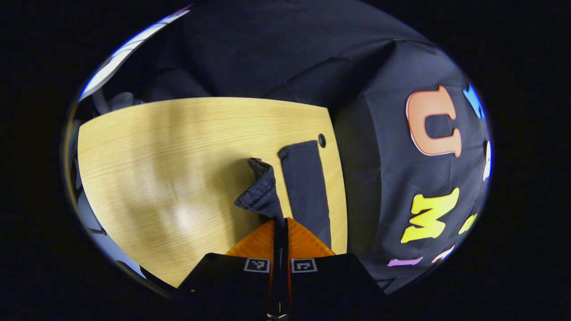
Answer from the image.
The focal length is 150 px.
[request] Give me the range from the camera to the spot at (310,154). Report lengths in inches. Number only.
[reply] 15.9
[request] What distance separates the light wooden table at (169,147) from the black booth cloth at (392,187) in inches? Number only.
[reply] 28.2
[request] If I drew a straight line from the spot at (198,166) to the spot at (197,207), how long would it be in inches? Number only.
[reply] 2.8
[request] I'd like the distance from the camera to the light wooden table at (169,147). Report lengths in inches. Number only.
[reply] 6.0
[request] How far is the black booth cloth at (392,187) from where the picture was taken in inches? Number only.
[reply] 18.7
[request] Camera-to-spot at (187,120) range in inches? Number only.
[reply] 6.8
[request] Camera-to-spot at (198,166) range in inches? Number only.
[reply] 7.3
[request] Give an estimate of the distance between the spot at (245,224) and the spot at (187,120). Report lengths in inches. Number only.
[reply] 8.8
